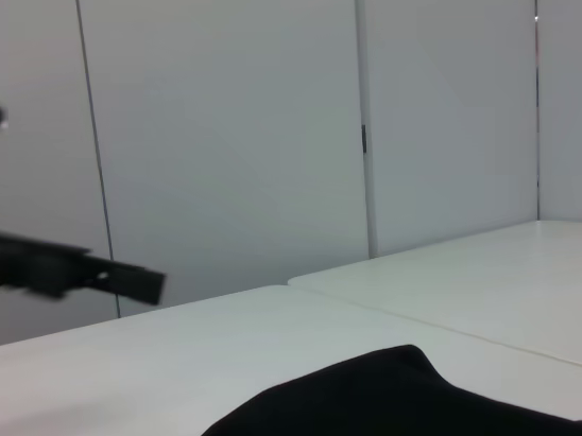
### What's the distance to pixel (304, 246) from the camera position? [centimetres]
100.4 centimeters.

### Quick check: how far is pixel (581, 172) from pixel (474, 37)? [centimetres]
31.1 centimeters.

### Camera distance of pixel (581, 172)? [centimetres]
116.3 centimeters.

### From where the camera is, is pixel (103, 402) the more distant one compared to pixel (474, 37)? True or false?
False.

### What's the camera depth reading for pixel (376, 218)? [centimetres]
105.6 centimeters.

